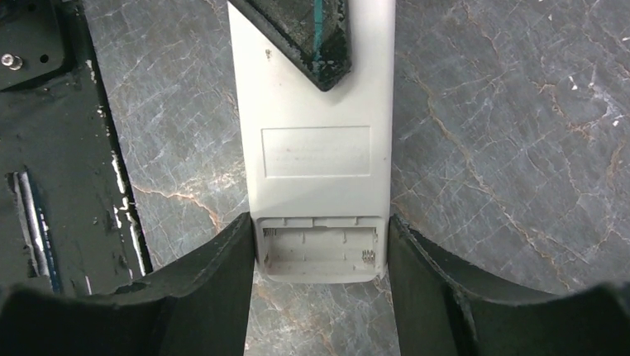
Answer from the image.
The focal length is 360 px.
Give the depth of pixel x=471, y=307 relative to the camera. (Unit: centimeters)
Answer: 6.0
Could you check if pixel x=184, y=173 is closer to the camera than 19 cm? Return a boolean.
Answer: false
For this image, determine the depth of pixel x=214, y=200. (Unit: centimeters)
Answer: 23.1
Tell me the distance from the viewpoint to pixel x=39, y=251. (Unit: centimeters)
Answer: 23.7
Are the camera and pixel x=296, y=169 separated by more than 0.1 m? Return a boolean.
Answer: true
